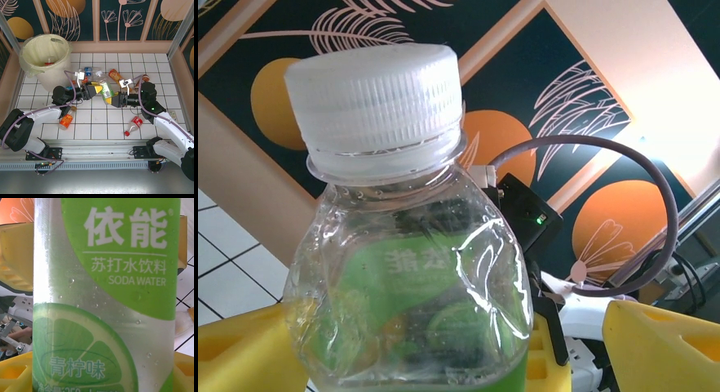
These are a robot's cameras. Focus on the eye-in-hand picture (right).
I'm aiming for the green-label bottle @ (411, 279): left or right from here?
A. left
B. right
A. left
